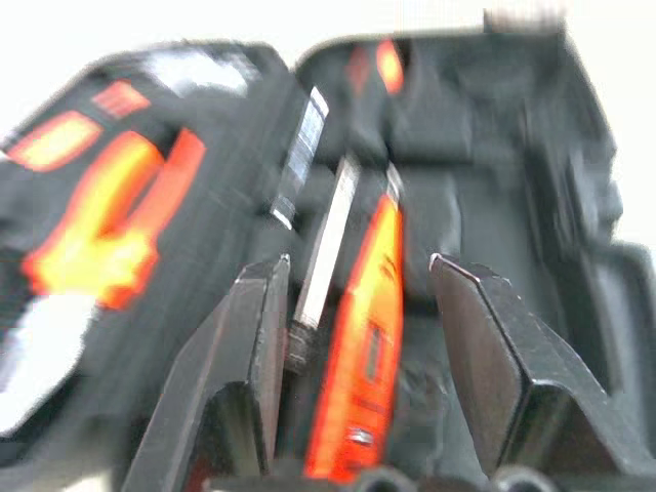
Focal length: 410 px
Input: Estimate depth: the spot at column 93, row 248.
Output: About 6.0 inches from the camera.
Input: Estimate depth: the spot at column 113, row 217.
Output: About 6.4 inches from the camera.
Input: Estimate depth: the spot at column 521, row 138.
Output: About 6.6 inches from the camera.
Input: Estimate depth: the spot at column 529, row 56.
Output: About 7.8 inches from the camera.
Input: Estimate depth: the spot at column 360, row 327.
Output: About 4.5 inches from the camera.
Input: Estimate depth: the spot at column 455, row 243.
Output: About 5.4 inches from the camera.
